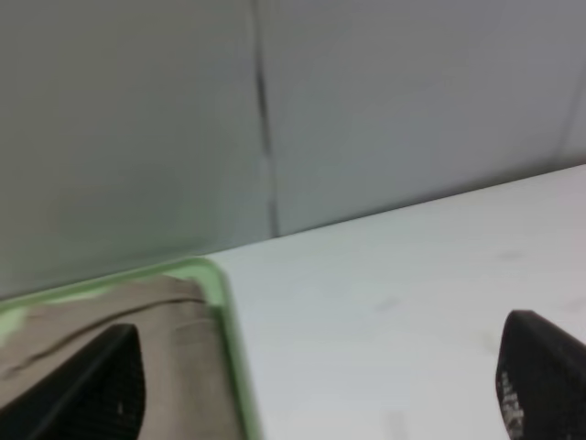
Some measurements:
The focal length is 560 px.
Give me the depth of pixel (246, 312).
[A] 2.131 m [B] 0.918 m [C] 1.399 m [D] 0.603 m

D

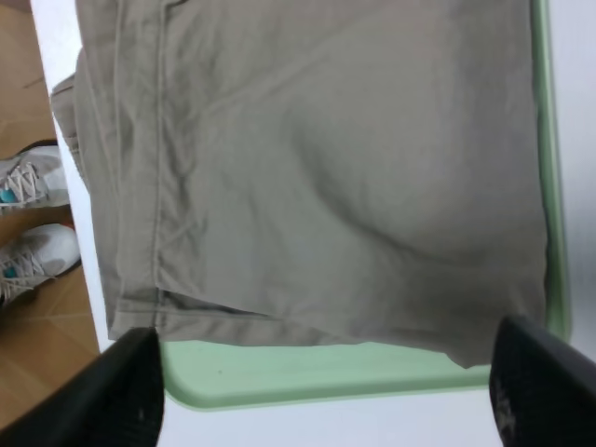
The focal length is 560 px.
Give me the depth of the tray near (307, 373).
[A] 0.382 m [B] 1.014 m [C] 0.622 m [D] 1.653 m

A

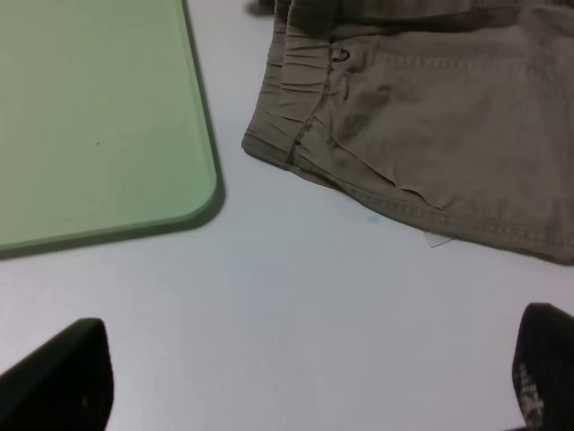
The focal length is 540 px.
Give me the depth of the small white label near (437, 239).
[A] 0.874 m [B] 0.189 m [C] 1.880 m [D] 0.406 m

D

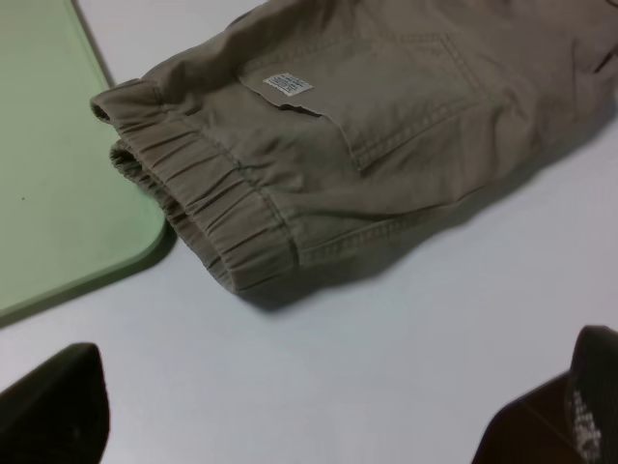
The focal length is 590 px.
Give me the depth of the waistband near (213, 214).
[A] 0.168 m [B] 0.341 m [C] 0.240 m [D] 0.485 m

B

